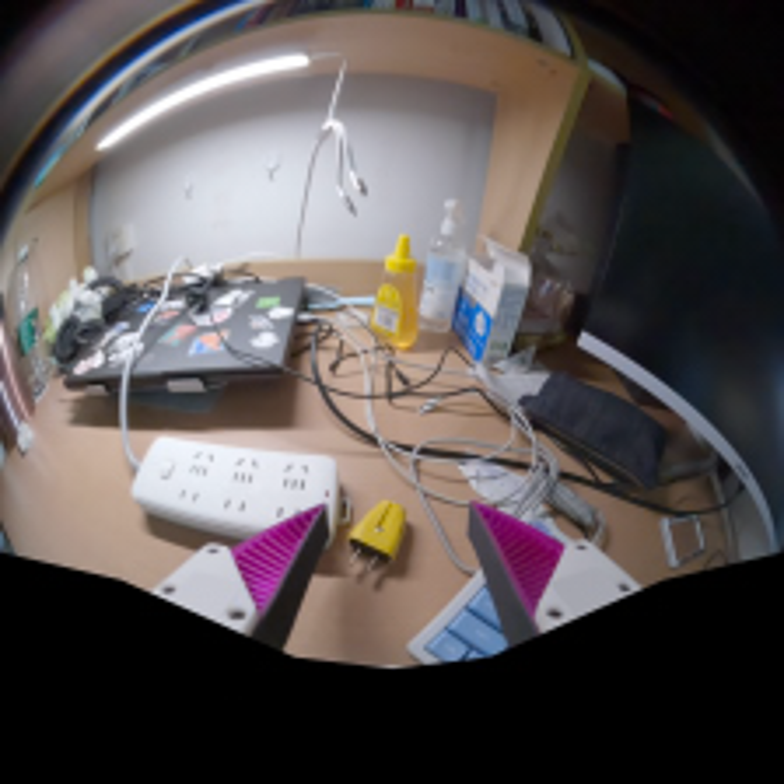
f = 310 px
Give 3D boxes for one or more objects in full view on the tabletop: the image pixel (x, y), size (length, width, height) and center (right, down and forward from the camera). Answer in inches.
1. yellow plug: [379, 533], [1.9, 1.3, 1.0], [-0.3, 4.0, 8.0] in

